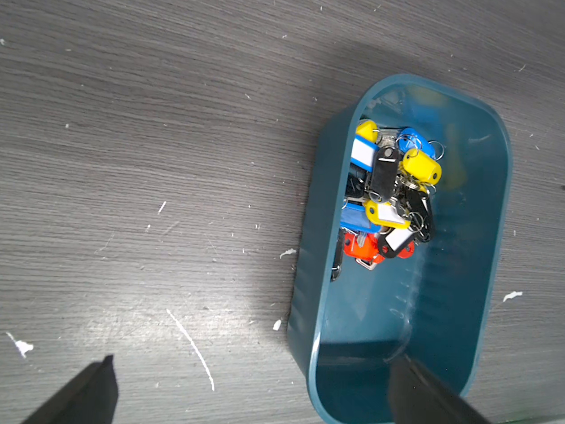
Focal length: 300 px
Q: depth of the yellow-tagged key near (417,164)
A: 28.7 centimeters
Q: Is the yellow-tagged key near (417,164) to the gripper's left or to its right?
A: right
